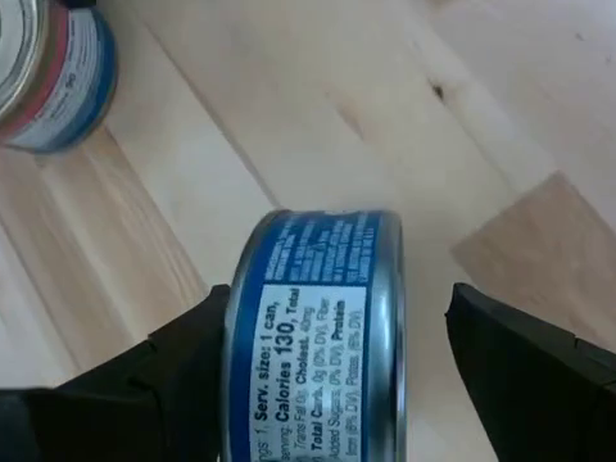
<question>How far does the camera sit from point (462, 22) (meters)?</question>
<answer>0.155 m, roughly.</answer>
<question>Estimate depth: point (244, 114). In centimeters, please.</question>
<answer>Maybe 17.7 cm.</answer>
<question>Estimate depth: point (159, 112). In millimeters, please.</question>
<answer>That's 189 mm.</answer>
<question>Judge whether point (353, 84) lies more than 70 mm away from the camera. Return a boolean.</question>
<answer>True</answer>
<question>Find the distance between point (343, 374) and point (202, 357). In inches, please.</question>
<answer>Approximately 1.0 in.</answer>
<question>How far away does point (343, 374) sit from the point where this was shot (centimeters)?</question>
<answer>Somewhere near 7.7 cm.</answer>
